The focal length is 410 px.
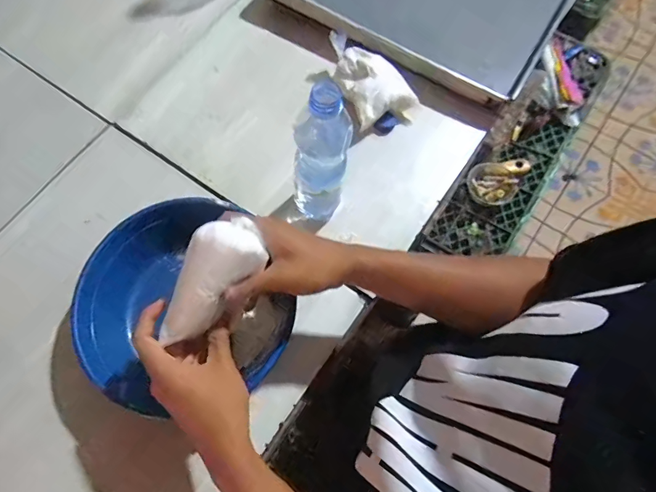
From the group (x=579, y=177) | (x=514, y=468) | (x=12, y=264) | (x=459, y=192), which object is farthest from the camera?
(x=579, y=177)

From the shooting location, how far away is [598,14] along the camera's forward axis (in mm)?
1898

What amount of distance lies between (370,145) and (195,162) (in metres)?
0.297

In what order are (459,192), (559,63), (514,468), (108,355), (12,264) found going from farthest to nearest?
(559,63)
(459,192)
(12,264)
(108,355)
(514,468)

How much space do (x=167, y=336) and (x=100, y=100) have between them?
491mm

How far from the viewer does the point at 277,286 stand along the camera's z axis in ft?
1.318

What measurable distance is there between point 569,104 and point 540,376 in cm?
79.6

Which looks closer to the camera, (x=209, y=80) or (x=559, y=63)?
(x=209, y=80)

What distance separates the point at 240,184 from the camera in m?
0.707

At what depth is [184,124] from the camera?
663mm

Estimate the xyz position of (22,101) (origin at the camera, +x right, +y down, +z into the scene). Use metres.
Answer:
(-0.524, -0.248, 0.659)

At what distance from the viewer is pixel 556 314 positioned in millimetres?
286

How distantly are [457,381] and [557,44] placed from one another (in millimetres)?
895

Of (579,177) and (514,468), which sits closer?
(514,468)

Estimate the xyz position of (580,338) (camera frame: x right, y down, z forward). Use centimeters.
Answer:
(14.8, 5.5, 25.6)

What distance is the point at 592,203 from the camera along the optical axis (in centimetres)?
170.7

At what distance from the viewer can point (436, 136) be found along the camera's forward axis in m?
0.661

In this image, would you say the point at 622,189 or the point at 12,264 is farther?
the point at 622,189

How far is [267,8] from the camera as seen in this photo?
2.284 ft

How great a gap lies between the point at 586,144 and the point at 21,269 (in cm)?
197.5

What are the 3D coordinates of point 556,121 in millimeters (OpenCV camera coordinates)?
(464, -255, 882)

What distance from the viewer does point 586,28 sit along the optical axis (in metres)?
1.906

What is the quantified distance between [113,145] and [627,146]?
2.005 m
